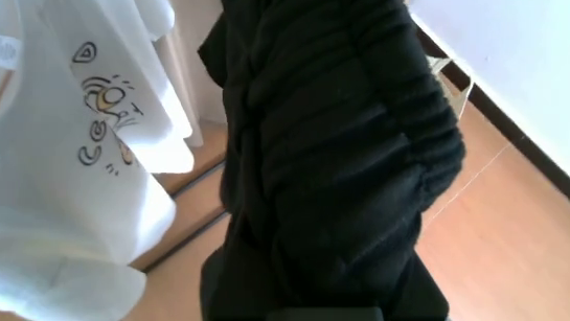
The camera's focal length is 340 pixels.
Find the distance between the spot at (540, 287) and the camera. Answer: ~1.300 m
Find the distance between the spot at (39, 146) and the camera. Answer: ~0.329 m
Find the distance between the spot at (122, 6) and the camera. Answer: ~0.464 m
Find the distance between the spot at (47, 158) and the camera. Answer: ~0.345 m
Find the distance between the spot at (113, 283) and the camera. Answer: ~0.474 m
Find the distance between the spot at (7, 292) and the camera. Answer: ~0.305 m
